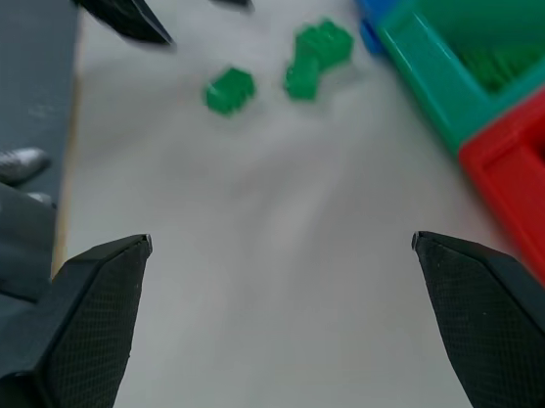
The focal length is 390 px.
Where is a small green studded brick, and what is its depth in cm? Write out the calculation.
Location: (233, 88)
Opposite edges: (209, 108), (250, 75)
Size in pixels = √((250 - 209)² + (108 - 75)²) = 53 px
Real size ≈ 3.7 cm
Distance = focal length × real size / size in pixels = 390 × 3.7 / 53 = 27.2 cm
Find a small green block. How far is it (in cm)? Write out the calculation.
Location: (300, 80)
Opposite edges: (285, 75), (318, 78)
Size in pixels = √((318 - 285)² + (78 - 75)²) = 33 px
Real size ≈ 2.3 cm
Distance = focal length × real size / size in pixels = 390 × 2.3 / 33 = 27.2 cm
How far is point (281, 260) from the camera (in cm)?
20.9
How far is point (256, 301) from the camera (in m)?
0.197
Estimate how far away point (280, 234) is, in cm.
21.9
